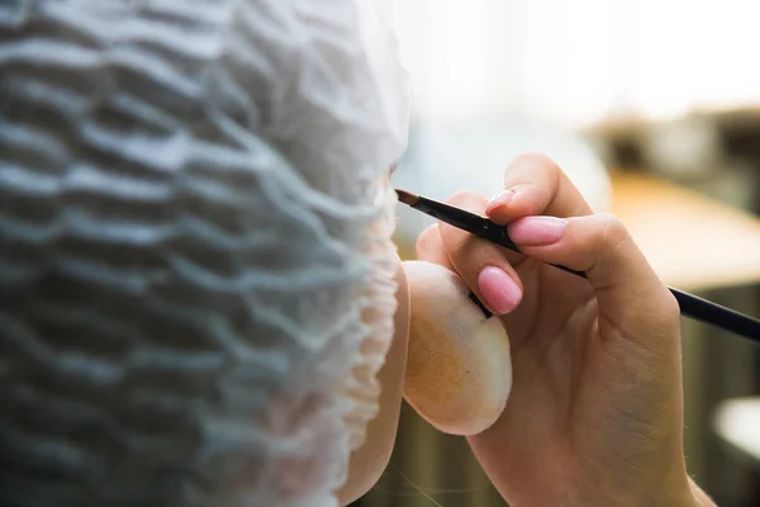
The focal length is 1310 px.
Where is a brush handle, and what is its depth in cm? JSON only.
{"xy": [682, 297], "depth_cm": 33.0}
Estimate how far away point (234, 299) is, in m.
0.250
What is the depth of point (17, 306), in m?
0.243
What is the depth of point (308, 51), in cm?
25.3
